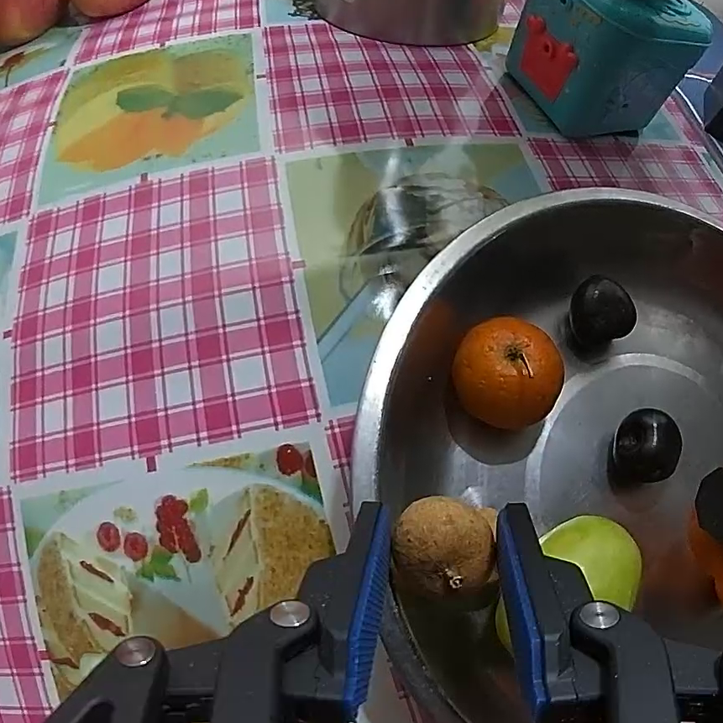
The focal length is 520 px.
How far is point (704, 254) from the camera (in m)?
0.201
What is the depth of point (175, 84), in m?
0.212
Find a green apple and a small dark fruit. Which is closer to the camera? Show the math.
Green apple: at (603, 549), depth ≈ 13.8 cm
Small dark fruit: at (603, 314), depth ≈ 18.4 cm
Comparison: 13.8 < 18.4
Answer: green apple
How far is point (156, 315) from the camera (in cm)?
16.9
